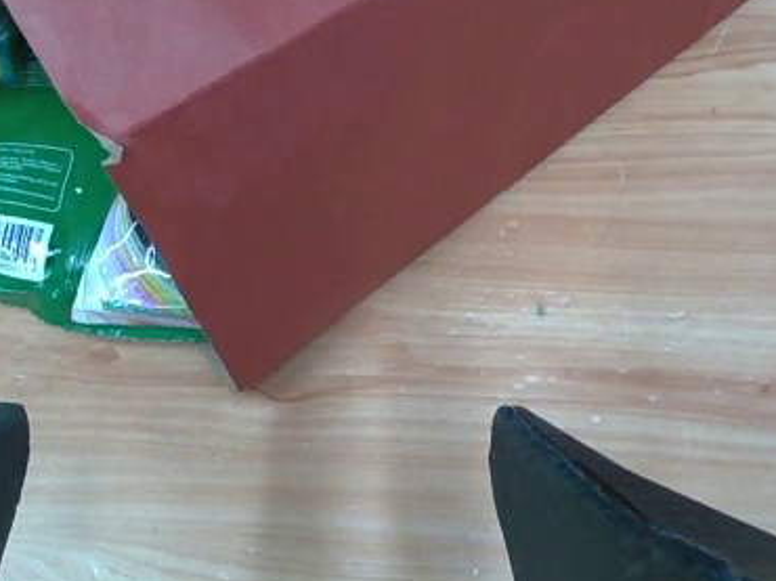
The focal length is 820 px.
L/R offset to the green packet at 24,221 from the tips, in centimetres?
left by 7.6 cm

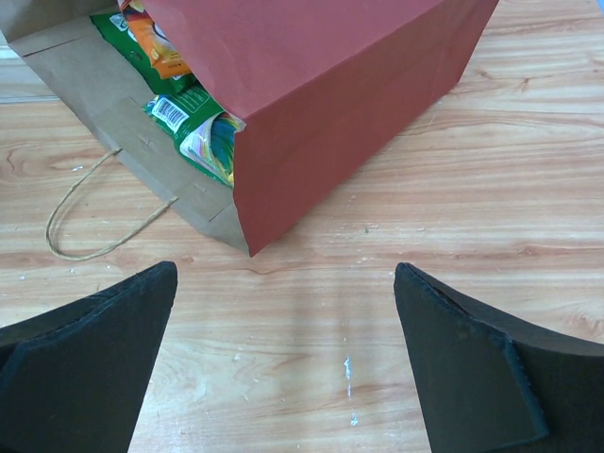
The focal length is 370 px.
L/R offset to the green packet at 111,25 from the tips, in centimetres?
left by 16.5 cm

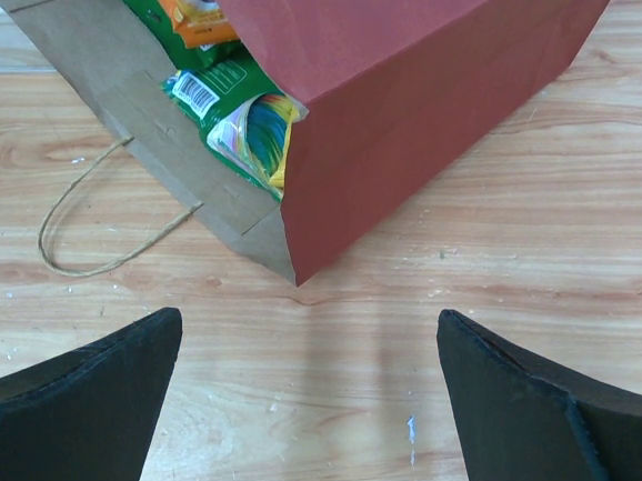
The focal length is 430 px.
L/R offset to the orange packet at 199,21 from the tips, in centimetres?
left by 7.2 cm

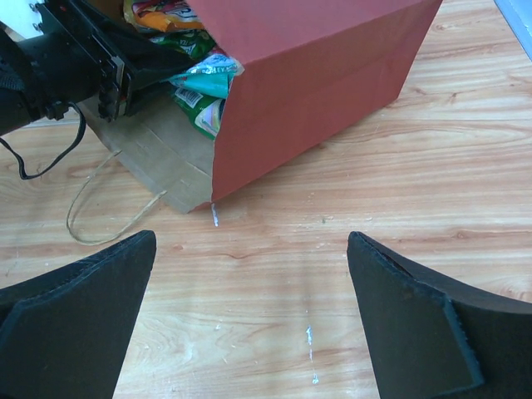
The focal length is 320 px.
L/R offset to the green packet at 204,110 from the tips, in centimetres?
left by 5.0 cm

